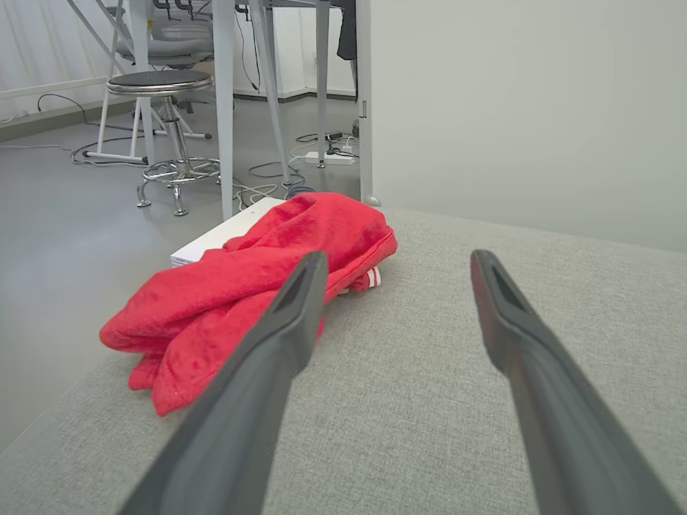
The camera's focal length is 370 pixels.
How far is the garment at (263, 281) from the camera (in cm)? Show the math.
Actual size ≈ 22.3 cm
Edges: (140, 359), (376, 210)
Apparent size = √((376 - 140)² + (359 - 210)²) = 279 px
Distance = focal length · actual size / apparent size = 370 · 22.3 / 279 = 29.6 cm
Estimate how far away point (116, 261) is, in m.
1.079
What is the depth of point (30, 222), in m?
1.296
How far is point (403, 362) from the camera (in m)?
0.284
